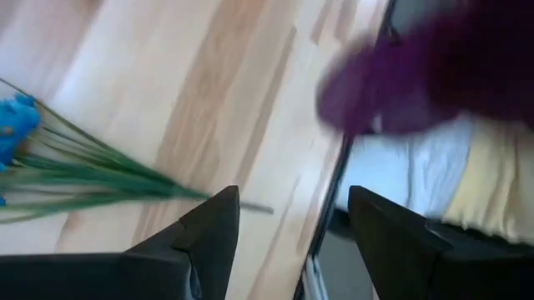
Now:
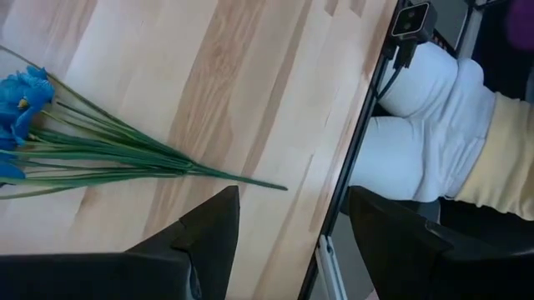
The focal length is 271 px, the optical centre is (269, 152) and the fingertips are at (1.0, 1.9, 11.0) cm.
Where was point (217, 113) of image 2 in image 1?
[203, 139]
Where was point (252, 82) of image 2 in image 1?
[239, 108]
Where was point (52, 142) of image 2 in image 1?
[35, 167]
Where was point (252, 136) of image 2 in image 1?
[238, 160]
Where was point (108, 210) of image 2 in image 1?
[90, 235]
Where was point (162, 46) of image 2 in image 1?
[151, 73]
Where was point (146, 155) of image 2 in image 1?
[131, 179]
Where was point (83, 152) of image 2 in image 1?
[66, 176]
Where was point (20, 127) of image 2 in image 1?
[4, 154]
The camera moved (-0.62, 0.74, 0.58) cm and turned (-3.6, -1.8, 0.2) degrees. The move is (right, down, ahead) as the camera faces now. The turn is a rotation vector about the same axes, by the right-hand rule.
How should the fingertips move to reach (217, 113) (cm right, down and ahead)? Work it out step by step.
Same point in image 1: (203, 139)
Lens distortion: small
With the camera's turn undone = (203, 139) rotated by (3.6, 1.8, -0.2) degrees = (212, 122)
Parallax in y = 122 - 113 = 9 px, too small to triangulate
Depth: about 28.0 cm
Right of the camera = (x - centre x) * depth / focal length = (217 - 269) * 28.0 / 271 = -5.4 cm
Down from the camera = (y - centre y) * depth / focal length = (113 - 152) * 28.0 / 271 = -4.0 cm
From the fingertips = (right, down, depth) - fingertips = (-5.4, -4.0, 28.0) - (1.0, 1.9, 11.0) = (-6.4, -5.9, 17.0) cm
Between the fingers? no
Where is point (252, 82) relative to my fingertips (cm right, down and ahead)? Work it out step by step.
Same point in image 1: (239, 108)
Lens distortion: small
With the camera's turn undone = (239, 108) rotated by (3.6, 1.8, -0.2) degrees = (247, 91)
Parallax in y = 91 - 82 = 9 px, too small to triangulate
Depth: about 29.6 cm
Right of the camera = (x - centre x) * depth / focal length = (252 - 269) * 29.6 / 271 = -1.9 cm
Down from the camera = (y - centre y) * depth / focal length = (82 - 152) * 29.6 / 271 = -7.6 cm
From the fingertips = (right, down, depth) - fingertips = (-1.9, -7.6, 29.6) - (1.0, 1.9, 11.0) = (-2.9, -9.5, 18.6) cm
Between the fingers? no
